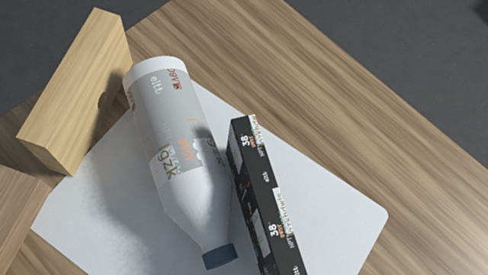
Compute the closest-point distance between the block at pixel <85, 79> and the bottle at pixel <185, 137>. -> 1.4cm
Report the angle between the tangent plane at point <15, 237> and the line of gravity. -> 0 degrees
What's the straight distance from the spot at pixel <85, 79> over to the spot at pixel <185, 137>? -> 10.3cm
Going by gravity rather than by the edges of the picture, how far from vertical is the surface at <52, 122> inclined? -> 90 degrees
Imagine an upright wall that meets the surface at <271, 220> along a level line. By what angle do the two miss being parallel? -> 90 degrees
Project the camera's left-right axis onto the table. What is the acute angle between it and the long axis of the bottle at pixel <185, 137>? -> 68 degrees
